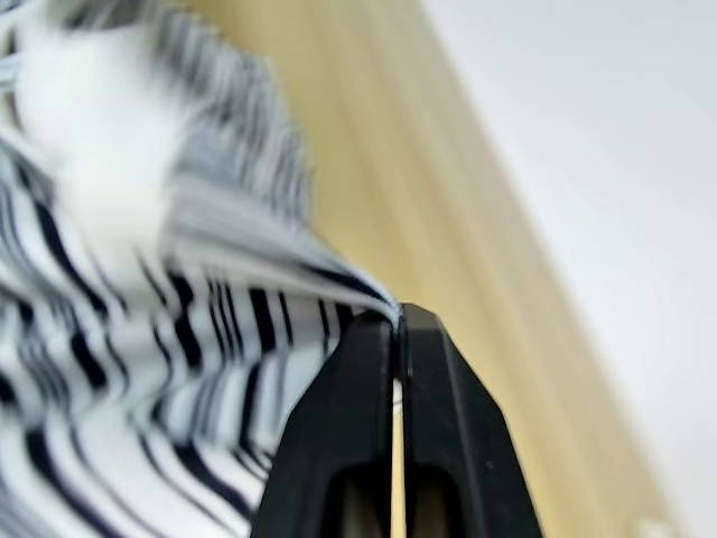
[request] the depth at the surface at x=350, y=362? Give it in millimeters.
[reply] Around 68mm
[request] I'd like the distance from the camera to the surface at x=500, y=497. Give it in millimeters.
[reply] Around 51mm
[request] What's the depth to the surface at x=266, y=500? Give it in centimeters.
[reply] Around 5.2cm
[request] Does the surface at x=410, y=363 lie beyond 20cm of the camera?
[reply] No
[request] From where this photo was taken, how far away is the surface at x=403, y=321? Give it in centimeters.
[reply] Around 7.9cm
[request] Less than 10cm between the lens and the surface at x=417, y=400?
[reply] Yes
